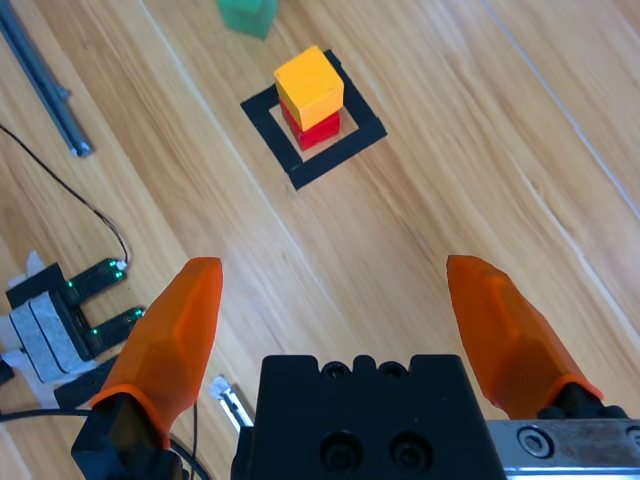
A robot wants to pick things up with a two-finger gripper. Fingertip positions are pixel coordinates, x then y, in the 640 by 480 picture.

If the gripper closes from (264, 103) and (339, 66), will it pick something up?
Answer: Yes

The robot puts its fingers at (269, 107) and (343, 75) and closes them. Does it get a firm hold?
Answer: Yes

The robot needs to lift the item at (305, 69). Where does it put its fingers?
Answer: [[275, 117], [344, 81]]

